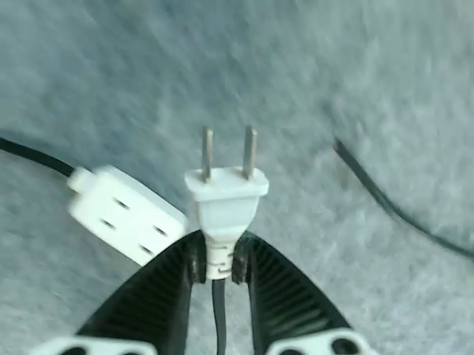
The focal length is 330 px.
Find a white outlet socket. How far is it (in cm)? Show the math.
Location: (122, 214)
Edges: (103, 240), (141, 183)
Span in the image = √((141 − 103)² + (240 − 183)²) = 69 px
Actual span ≈ 3.2 cm
Depth = focal length × actual span ÷ span in the image = 330 × 3.2 ÷ 69 = 15.3 cm
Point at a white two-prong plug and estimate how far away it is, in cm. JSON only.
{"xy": [224, 195], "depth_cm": 10.9}
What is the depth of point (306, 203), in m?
0.186
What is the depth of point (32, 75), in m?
0.159
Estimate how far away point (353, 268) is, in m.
0.197
